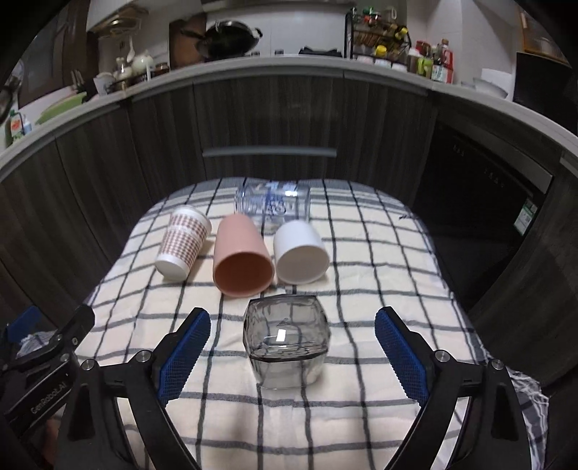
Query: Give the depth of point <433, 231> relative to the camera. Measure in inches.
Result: 30.5 in
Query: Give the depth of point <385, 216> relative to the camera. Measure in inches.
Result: 16.3 in
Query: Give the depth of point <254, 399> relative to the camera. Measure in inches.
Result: 7.1 in
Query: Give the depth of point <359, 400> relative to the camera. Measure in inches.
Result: 7.1 in
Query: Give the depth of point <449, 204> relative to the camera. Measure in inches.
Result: 25.8 in
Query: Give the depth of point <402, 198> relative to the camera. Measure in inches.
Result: 38.1 in
